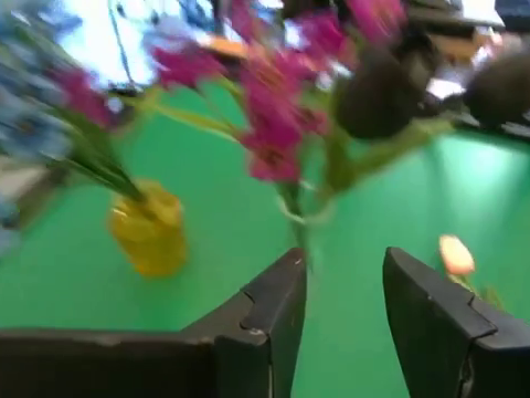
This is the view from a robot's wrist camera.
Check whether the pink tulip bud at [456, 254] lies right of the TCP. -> Yes
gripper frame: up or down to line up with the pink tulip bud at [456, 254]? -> down
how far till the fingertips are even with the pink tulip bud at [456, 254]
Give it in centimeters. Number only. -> 29.4
